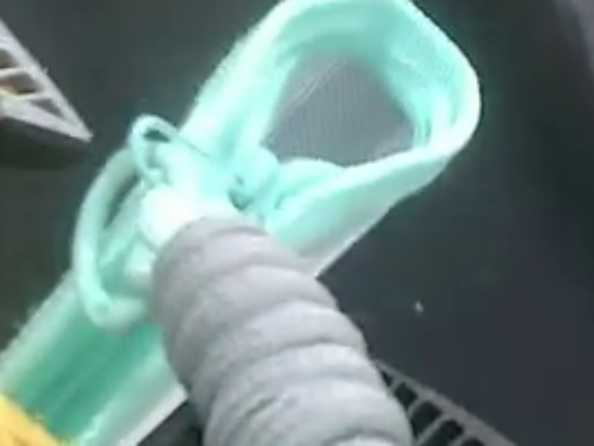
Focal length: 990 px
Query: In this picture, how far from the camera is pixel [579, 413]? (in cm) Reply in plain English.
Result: The estimated depth of pixel [579, 413] from the camera is 41.0 cm.
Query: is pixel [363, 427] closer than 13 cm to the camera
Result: yes
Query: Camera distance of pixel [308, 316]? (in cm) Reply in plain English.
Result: The camera sees pixel [308, 316] at a depth of 10.4 cm.
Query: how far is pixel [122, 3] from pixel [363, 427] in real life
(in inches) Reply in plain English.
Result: In the real scene, pixel [363, 427] and pixel [122, 3] are separated by 13.4 in, point to point.
